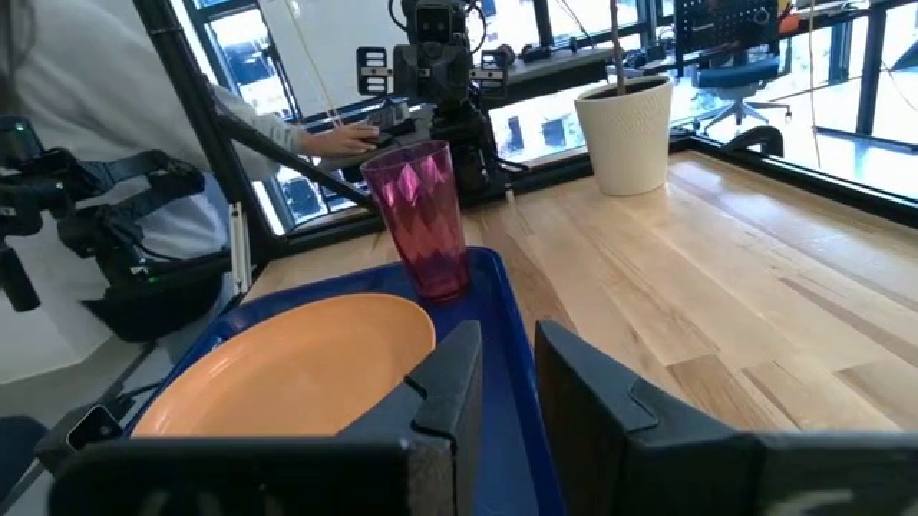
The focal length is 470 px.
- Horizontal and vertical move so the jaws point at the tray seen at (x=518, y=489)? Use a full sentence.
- Depth aside, aligning with the tray seen at (x=518, y=489) needs a move of 2.3cm right and 17.5cm down.
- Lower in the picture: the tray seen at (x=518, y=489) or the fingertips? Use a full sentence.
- The tray seen at (x=518, y=489) is lower in the picture.
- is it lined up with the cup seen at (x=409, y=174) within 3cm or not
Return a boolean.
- False
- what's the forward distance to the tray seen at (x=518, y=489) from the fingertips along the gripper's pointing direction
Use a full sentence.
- Ignoring sideways offset, the tray seen at (x=518, y=489) is ahead of the fingertips along the gripper's axis by 12.0cm.
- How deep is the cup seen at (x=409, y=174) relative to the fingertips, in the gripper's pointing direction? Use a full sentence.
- Measured along the approach axis, the fingertips are short of the cup seen at (x=409, y=174) by 34.1cm.
